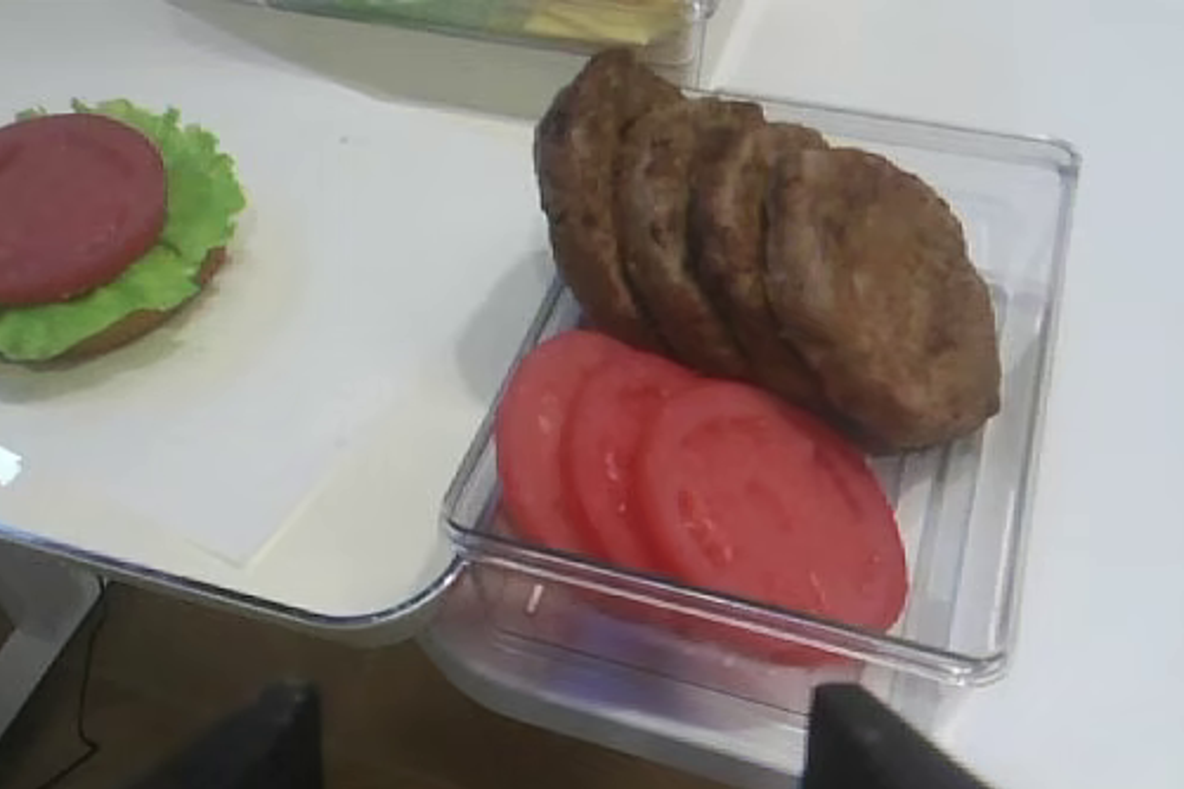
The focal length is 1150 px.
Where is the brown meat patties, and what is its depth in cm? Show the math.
Location: (797, 261)
Endpoints: (821, 153), (939, 443)
Apparent size = √((939 − 821)² + (443 − 153)²) = 313 px
True size ≈ 8.6 cm
Distance from the camera = focal length × true size / apparent size = 1150 × 8.6 / 313 = 31.6 cm
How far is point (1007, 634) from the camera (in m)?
0.26
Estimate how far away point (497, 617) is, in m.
0.30
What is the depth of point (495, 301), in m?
0.38
